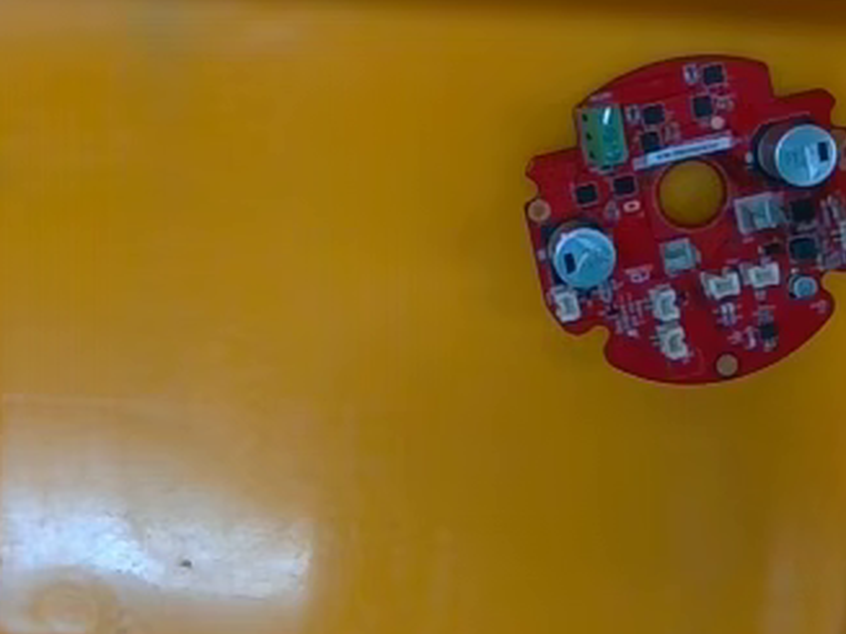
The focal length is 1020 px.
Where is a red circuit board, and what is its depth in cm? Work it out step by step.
Location: (759, 275)
Edge pixels: (663, 64), (732, 377)
Apparent size = sqrt((732 - 663)^2 + (377 - 64)^2) = 321 px
True size: about 9.0 cm
Distance = focal length * true size / apparent size = 1020 * 9.0 / 321 = 28.6 cm
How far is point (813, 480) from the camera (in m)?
0.313
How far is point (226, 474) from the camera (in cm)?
31.4
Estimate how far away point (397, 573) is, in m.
0.324
